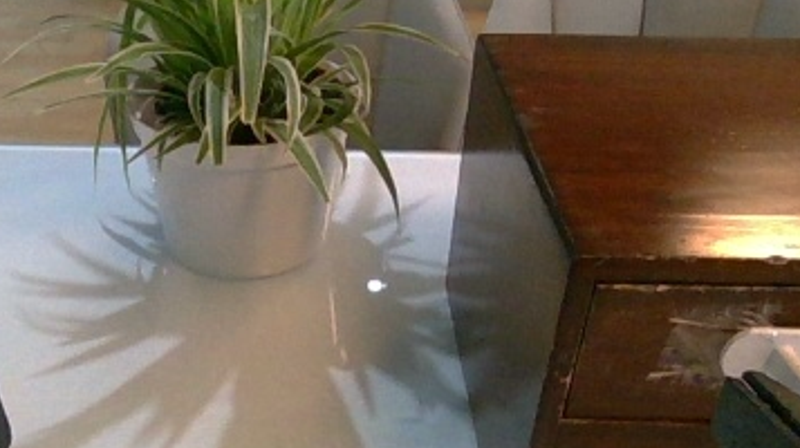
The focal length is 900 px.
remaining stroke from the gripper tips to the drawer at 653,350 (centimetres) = 22.6
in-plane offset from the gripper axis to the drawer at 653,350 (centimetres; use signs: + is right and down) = 15.6, 17.2
